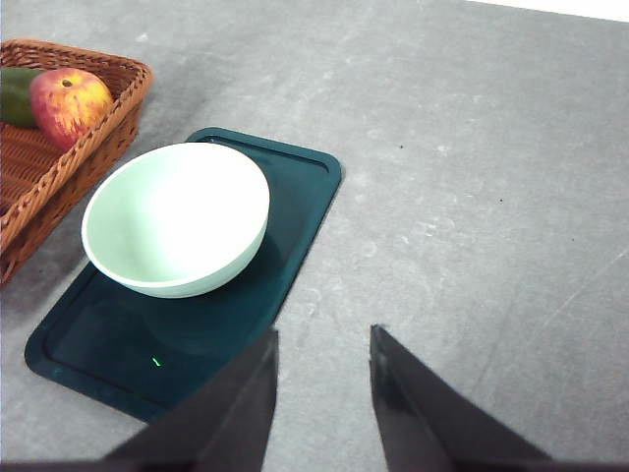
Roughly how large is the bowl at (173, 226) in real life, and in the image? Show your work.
Real size ≈ 12.6 cm
Opposite edges: (83, 220), (266, 220)
Size in pixels = 266 - 83 = 183 px
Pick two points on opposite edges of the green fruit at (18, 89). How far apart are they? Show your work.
Real size ≈ 5.5 cm
Opposite edges: (14, 123), (22, 68)
Size in pixels = √((22 - 14)² + (123 - 68)²) = 56 px
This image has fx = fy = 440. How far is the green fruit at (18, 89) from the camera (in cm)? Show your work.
Depth = focal length × real size / size in pixels = 440 × 5.5 / 56 = 43.2 cm
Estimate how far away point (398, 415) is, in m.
0.092
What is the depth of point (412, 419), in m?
0.082
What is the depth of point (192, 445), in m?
0.070
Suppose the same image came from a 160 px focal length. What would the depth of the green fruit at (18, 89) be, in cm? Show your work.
Depth = focal length × real size / size in pixels = 160 × 5.5 / 56 = 15.7 cm
